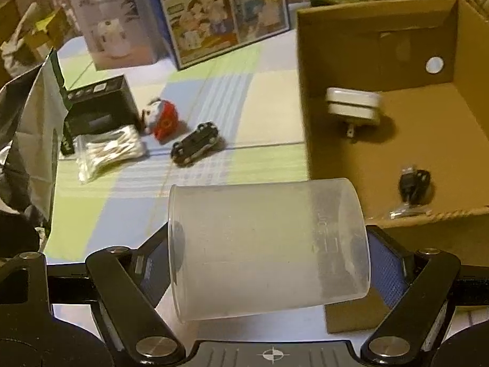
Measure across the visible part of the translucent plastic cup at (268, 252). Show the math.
Real size ≈ 4.4 cm
Opposite edges: (264, 183), (273, 312)
Size in the image = √((273 − 264)² + (312 − 183)²) = 129 px
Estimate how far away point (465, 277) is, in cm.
8.2
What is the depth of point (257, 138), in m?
0.49
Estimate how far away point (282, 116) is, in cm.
52.0
